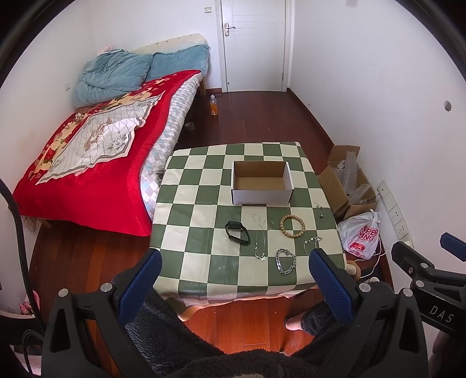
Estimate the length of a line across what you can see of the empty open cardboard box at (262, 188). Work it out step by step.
Actual span ≈ 14.5 cm
Edge pixels: (262, 160), (262, 204)
Apparent span = 204 - 160 = 44 px
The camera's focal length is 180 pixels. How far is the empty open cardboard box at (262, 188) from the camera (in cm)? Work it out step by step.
Depth = focal length · actual span / apparent span = 180 · 14.5 / 44 = 59.3 cm
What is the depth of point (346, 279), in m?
0.073
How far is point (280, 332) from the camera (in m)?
0.635
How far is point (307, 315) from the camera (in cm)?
50.8
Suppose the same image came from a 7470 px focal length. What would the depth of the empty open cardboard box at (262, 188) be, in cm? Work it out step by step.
Depth = focal length · actual span / apparent span = 7470 · 14.5 / 44 = 2461.7 cm
